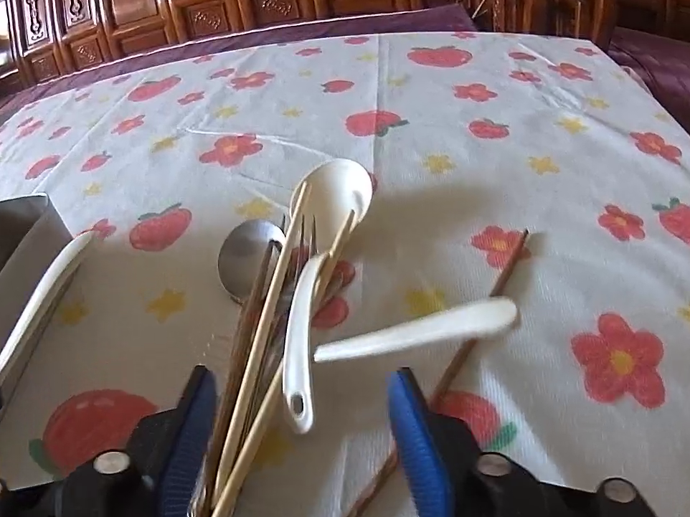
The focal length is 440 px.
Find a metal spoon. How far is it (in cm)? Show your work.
Pixel: (239, 260)
Opposite edges: (223, 286), (269, 221)
Size in pixels = sqrt((269 - 223)**2 + (286 - 221)**2) = 80 px
Actual size ~ 4.6 cm
Depth = focal length * actual size / size in pixels = 440 * 4.6 / 80 = 25.3 cm
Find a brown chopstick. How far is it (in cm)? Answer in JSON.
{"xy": [454, 367], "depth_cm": 19.0}
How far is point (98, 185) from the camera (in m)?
0.381
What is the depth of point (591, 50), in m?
0.455
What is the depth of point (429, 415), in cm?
9.3
